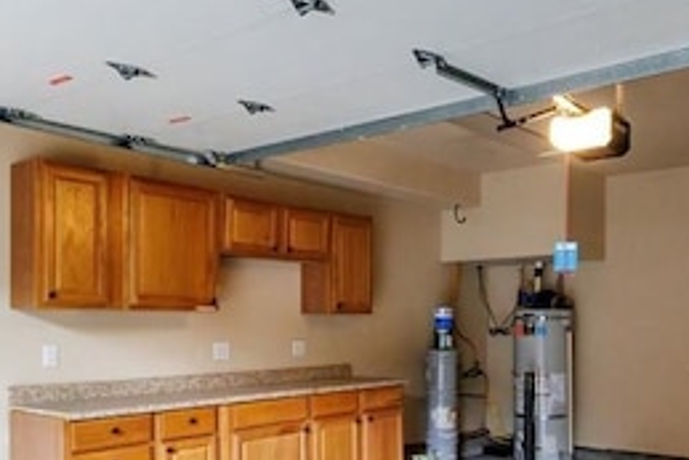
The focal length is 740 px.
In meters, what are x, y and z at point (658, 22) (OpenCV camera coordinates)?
(1.01, -0.66, 2.32)

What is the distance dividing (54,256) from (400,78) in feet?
6.94

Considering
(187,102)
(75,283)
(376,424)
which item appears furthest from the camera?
(376,424)

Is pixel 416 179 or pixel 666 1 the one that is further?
pixel 416 179

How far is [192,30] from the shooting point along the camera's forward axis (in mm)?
2678

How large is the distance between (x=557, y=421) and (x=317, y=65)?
4.32 metres

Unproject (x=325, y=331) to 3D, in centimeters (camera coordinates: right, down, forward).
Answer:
(-11, 79, 574)

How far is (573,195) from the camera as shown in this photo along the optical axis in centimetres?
602

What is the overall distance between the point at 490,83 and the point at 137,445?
253 centimetres

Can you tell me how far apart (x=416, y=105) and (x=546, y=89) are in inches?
24.8

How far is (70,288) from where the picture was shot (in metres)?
4.14

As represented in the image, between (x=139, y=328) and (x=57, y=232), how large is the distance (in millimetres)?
836

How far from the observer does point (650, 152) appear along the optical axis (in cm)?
546

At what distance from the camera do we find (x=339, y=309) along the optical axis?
552 centimetres

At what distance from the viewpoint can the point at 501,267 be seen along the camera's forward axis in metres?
7.02

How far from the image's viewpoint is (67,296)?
4.12m

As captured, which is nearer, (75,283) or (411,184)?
(75,283)

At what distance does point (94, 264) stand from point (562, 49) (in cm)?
276

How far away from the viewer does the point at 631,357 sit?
6084 millimetres

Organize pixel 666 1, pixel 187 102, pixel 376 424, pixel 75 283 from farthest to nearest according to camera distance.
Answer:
1. pixel 376 424
2. pixel 75 283
3. pixel 187 102
4. pixel 666 1

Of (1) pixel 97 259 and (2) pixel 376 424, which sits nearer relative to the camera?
(1) pixel 97 259

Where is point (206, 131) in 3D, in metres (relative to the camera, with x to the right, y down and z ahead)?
(-0.65, -0.47, 4.05)

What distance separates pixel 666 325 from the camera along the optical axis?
19.3 ft
